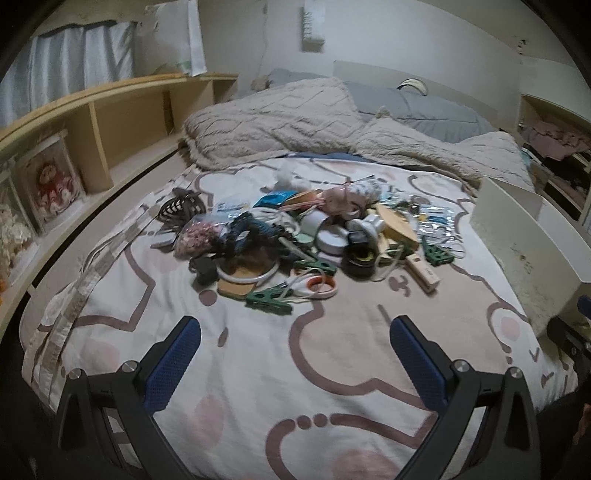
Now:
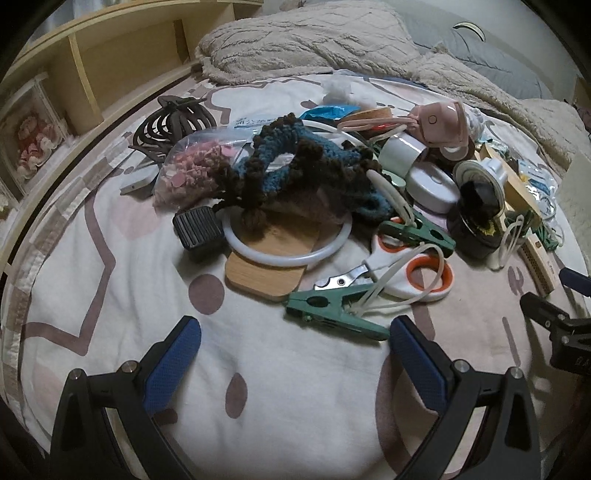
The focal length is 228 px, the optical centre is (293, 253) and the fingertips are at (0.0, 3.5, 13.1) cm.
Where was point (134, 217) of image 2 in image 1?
[163, 261]
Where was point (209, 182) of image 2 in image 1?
[207, 245]
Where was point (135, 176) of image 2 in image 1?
[161, 238]
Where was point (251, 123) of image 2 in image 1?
[227, 207]
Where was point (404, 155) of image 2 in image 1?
[312, 223]
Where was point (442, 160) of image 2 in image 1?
[345, 220]
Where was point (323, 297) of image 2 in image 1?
[262, 294]
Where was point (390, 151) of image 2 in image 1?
[305, 222]
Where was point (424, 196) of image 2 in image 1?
[324, 245]
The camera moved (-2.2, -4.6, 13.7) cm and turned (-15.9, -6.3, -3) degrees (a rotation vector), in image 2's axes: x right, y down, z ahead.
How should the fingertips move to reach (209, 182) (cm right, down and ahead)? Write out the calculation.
In image 1: (207, 245)
Lens distortion: too large to triangulate
Depth by eye ≈ 13.7 cm
Right of the camera ≈ -5.5 cm
Down from the camera ≈ -4.6 cm
From the fingertips = (right, down, depth) - fingertips = (-5.5, -4.6, 13.7) - (0.0, 3.5, 13.1) = (-5.5, -8.1, 0.6) cm
If I closed now, would that point be between the fingertips? no
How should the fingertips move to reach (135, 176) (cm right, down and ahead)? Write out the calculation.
In image 1: (161, 238)
Lens distortion: too large to triangulate
Depth by eye ≈ 14.9 cm
Right of the camera ≈ -13.2 cm
Down from the camera ≈ -6.4 cm
From the fingertips = (right, down, depth) - fingertips = (-13.2, -6.4, 14.9) - (0.0, 3.5, 13.1) = (-13.2, -9.9, 1.8) cm
If I closed now, would that point be between the fingertips? no
